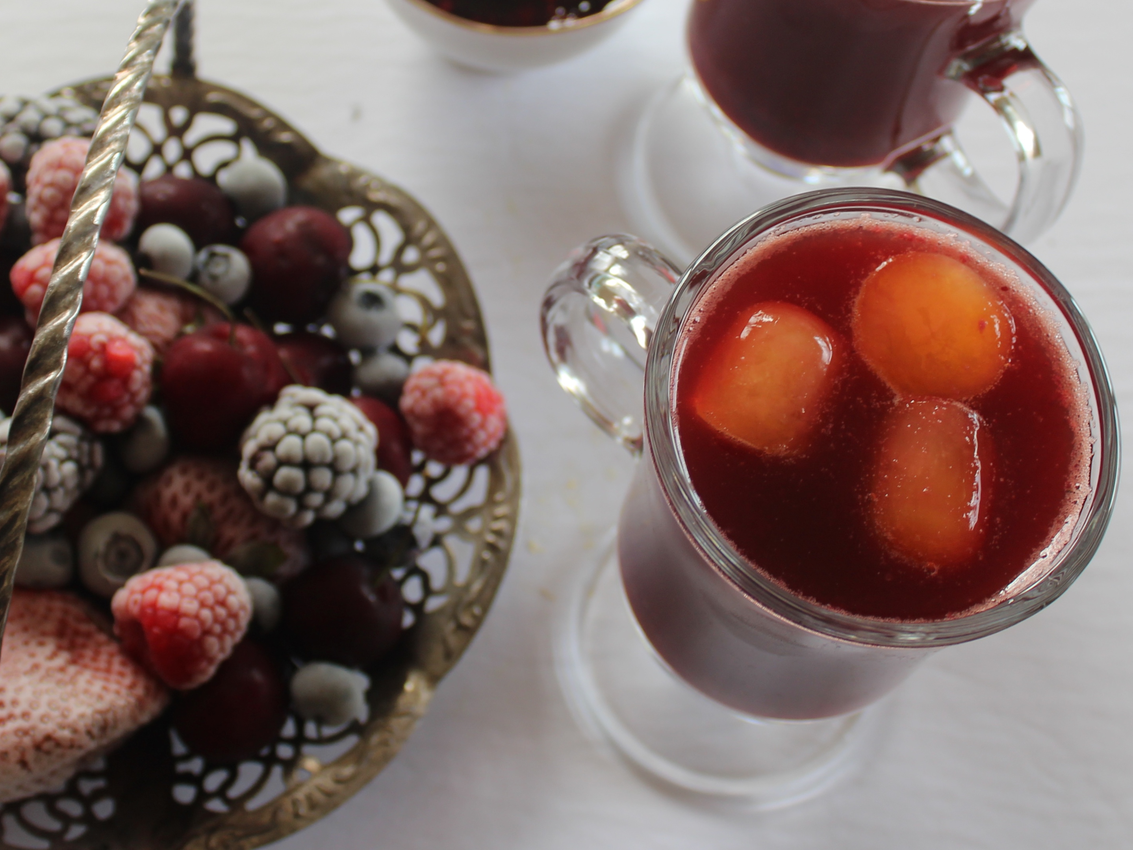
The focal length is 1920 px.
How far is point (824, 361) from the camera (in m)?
0.325
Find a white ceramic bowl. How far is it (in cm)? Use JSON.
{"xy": [486, 34], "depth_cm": 42.5}
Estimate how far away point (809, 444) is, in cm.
32.2
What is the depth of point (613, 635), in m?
0.419
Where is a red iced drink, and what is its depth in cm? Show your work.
Pixel: (853, 462)
Edge pixels: (698, 687), (999, 253)
Apparent size = √((999 − 698)² + (687 − 253)²) = 528 px
True size ≈ 8.9 cm
Depth = focal length × true size ÷ apparent size = 1920 × 8.9 ÷ 528 = 32.4 cm
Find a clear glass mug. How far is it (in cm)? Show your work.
Pixel: (700, 561)
Edge pixels: (709, 791), (814, 193)
Apparent size = √((814 − 709)² + (791 − 193)²) = 607 px
True size ≈ 11.0 cm
Depth = focal length × true size ÷ apparent size = 1920 × 11.0 ÷ 607 = 34.8 cm
